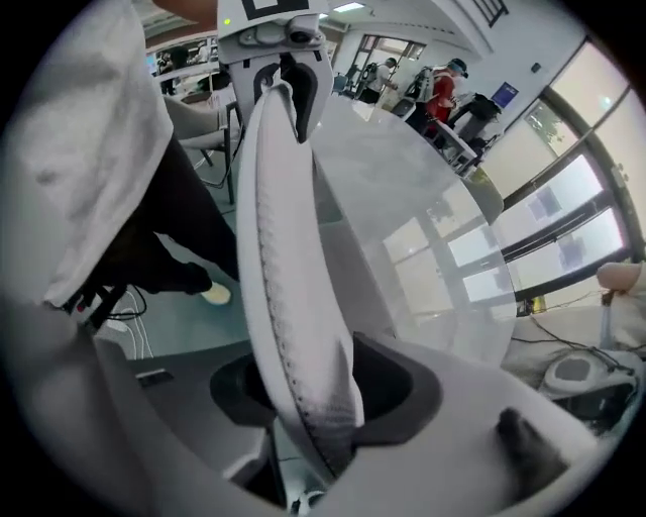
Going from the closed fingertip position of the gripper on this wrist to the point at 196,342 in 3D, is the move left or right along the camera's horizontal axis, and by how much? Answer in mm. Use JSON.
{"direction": "left", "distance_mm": 723}

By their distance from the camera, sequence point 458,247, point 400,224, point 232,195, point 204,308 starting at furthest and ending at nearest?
point 232,195, point 204,308, point 458,247, point 400,224

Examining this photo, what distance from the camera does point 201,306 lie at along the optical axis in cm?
71.8

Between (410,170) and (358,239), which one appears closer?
(358,239)

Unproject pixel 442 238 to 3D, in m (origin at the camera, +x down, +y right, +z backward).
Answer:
(-0.050, 0.271, -0.305)

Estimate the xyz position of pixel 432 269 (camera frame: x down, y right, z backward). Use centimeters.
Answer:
(1.7, 20.2, -25.8)

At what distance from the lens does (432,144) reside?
179.2 centimetres

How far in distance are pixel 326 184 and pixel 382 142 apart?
32.7 centimetres

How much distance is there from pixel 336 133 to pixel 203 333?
109.4 centimetres

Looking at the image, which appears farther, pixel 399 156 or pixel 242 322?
pixel 242 322

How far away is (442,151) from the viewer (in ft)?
6.081

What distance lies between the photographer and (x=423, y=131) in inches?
61.14

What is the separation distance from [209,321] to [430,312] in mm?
998

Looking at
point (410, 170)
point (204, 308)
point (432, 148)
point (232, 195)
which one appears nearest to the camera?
point (410, 170)

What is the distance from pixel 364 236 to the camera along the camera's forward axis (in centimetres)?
23.3

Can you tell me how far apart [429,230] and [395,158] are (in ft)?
0.835

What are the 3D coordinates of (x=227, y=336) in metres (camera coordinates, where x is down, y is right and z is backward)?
(0.422, -0.545, -0.706)

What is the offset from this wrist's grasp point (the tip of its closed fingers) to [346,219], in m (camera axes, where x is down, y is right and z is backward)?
(-0.118, 0.039, -0.131)

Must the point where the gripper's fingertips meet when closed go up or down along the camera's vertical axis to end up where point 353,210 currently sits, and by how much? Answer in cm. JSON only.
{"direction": "up", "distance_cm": 13.6}

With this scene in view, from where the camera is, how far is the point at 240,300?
78.8 cm

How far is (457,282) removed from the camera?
27.2 centimetres

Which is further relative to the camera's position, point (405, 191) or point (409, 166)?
point (409, 166)

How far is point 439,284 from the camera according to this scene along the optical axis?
25.1 centimetres

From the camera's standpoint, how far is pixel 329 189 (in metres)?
0.258

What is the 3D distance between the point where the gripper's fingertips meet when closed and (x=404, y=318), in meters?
0.159

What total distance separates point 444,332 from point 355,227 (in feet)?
0.802

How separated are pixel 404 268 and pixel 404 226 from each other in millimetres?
88
